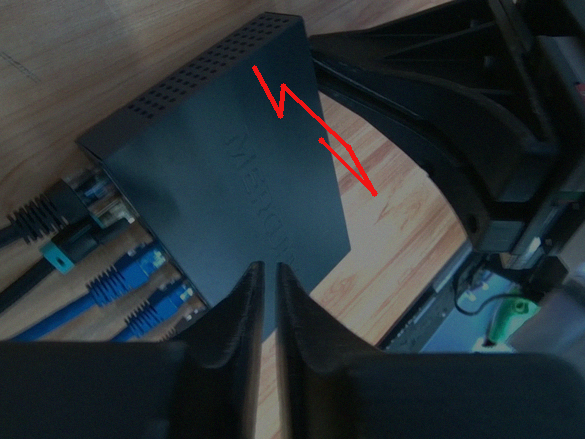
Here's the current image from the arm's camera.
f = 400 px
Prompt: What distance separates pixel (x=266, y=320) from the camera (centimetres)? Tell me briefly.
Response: The distance between the lens and pixel (x=266, y=320) is 22.7 cm.

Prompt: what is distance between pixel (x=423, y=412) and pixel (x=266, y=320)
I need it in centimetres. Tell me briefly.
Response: A string stretched from pixel (x=423, y=412) to pixel (x=266, y=320) would measure 20.3 cm.

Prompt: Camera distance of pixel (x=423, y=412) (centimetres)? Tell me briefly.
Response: From the lens, pixel (x=423, y=412) is about 3.1 cm away.

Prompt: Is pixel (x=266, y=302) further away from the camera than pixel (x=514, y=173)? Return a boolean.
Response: true

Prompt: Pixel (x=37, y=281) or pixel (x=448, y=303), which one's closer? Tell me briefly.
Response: Comparing pixel (x=448, y=303) with pixel (x=37, y=281), the nearer to the camera is pixel (x=37, y=281).

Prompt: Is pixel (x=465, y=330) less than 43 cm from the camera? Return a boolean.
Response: false

